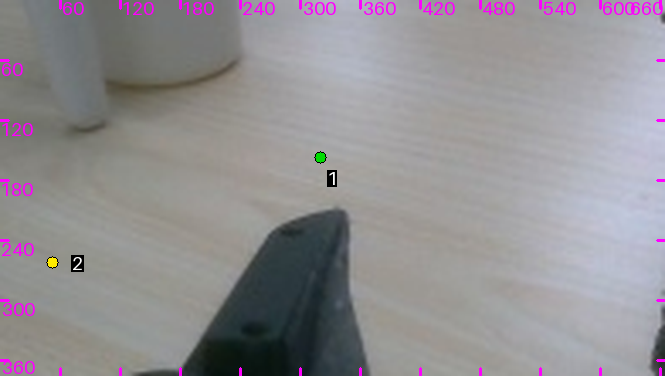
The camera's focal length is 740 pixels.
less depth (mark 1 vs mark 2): mark 2
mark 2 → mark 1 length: 3.7 inches
